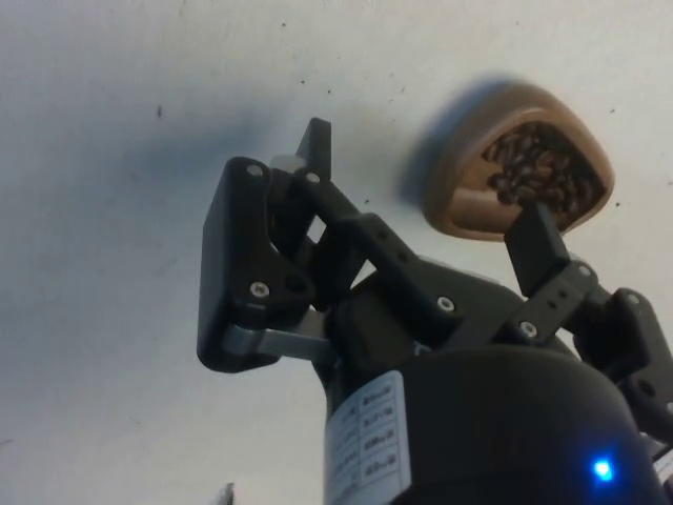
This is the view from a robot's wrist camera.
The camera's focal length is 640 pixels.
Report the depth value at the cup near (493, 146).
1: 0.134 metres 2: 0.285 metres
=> 2
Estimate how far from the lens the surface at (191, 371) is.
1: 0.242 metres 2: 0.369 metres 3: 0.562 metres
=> 2
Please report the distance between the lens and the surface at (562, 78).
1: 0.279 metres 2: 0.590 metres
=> 1
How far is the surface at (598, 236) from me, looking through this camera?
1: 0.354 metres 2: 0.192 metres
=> 1
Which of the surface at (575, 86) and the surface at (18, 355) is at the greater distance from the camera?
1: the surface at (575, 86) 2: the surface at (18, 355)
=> 2
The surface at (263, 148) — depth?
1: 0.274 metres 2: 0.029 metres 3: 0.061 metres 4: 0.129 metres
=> 1
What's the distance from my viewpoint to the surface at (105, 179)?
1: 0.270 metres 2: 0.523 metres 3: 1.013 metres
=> 1
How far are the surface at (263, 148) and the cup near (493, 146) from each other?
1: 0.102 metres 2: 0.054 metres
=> 1
